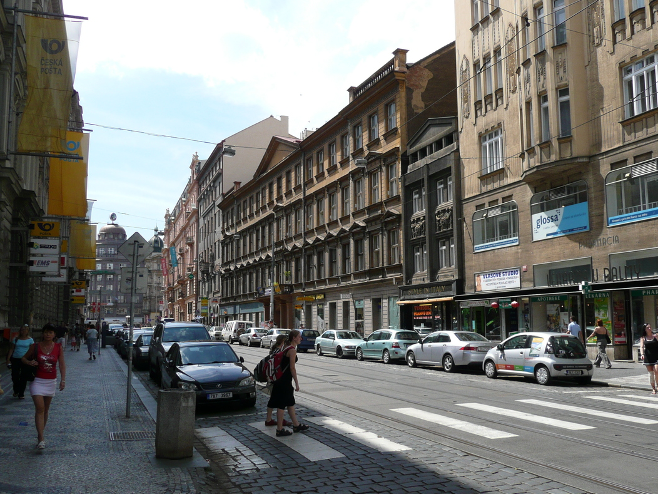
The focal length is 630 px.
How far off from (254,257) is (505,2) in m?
37.8

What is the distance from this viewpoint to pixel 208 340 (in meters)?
17.3

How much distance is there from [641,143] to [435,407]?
46.2 feet

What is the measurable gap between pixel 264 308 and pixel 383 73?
1014 inches

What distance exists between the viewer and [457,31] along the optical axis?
32.7 m

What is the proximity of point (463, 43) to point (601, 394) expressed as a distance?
21954 millimetres

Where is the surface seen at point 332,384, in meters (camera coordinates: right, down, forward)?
(0.10, 3.75, 17.37)

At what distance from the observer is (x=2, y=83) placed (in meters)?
20.1

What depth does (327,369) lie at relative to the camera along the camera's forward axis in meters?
23.0

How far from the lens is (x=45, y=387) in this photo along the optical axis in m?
8.70

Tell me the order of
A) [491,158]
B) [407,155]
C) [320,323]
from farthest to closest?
[320,323] > [407,155] > [491,158]

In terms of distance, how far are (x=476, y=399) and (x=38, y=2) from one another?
2356cm

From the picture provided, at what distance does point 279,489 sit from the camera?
22.1ft

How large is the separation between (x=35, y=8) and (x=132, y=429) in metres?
20.8

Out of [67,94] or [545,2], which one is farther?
[545,2]

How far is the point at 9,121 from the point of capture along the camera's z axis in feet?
63.7

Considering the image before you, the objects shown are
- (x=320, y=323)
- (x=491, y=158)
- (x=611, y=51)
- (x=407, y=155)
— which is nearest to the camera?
(x=611, y=51)

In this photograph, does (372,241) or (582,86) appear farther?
(372,241)

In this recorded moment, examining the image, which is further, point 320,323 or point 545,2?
point 320,323

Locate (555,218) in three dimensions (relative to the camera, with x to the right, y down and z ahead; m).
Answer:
(9.02, -1.12, 25.08)

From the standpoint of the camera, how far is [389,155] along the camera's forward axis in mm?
37507

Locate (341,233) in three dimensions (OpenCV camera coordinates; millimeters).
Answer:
(825, -881, 42651)

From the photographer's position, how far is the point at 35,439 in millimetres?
9181
